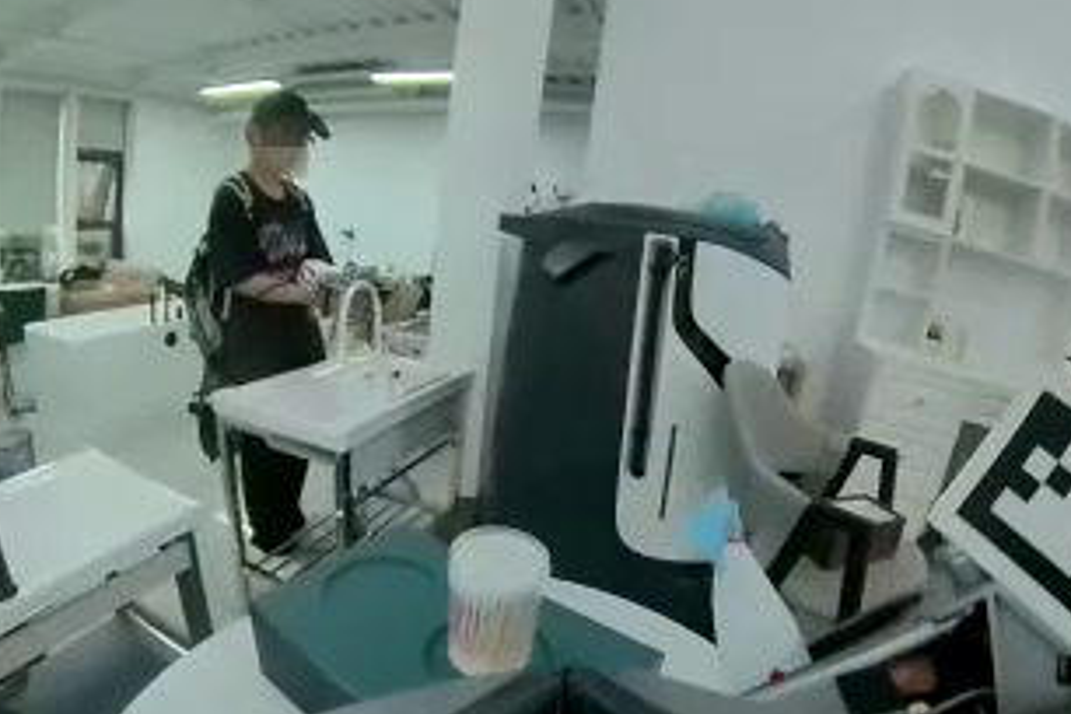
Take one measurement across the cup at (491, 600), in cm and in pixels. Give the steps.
Real size ≈ 5.2 cm
Opposite edges: (449, 600), (540, 600)
Size in pixels = 540 - 449 = 91 px
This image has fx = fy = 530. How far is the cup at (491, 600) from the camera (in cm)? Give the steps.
Depth = focal length · real size / size in pixels = 530 · 5.2 / 91 = 30.3 cm
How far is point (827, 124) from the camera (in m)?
2.266
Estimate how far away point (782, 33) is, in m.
2.219
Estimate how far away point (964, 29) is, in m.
1.913
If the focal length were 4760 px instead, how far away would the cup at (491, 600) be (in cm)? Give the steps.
Depth = focal length · real size / size in pixels = 4760 · 5.2 / 91 = 272.0 cm
